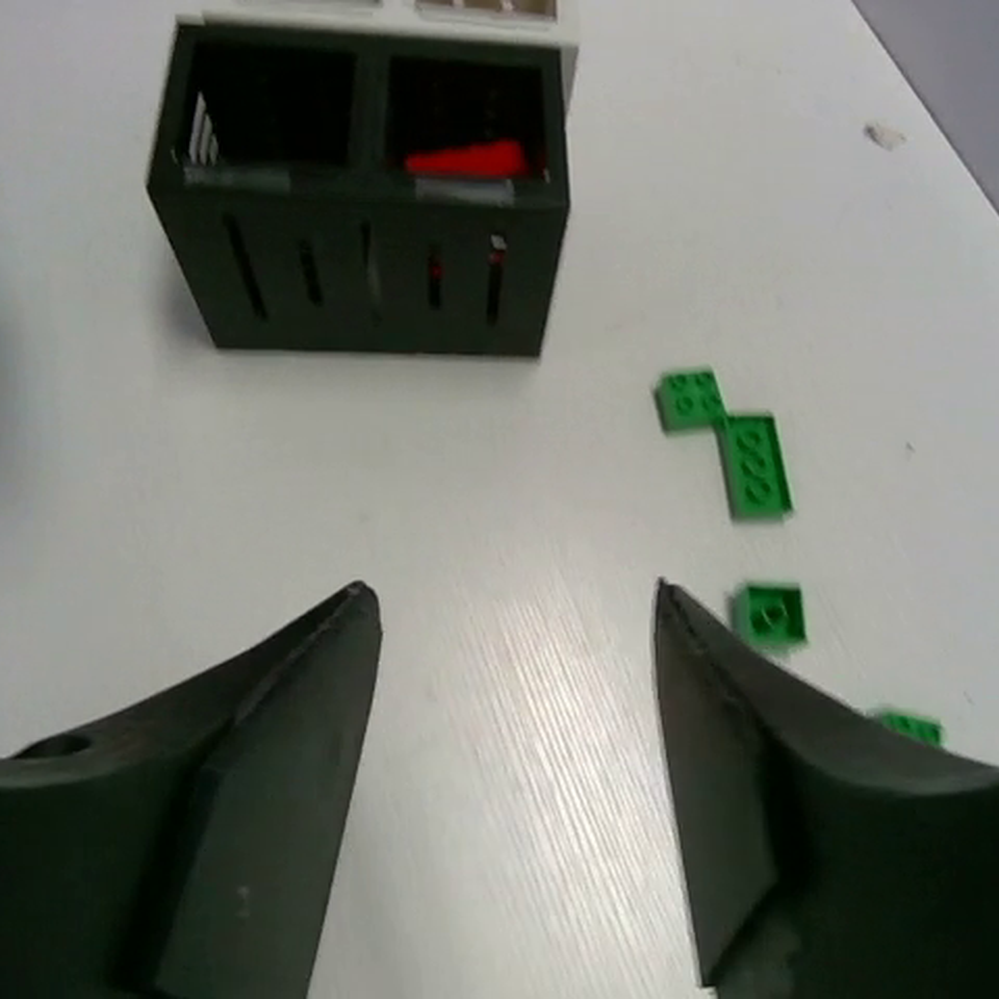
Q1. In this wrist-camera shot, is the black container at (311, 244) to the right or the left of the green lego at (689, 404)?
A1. left

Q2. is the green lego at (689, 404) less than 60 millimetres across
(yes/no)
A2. yes

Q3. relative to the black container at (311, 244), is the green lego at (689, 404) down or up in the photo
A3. down

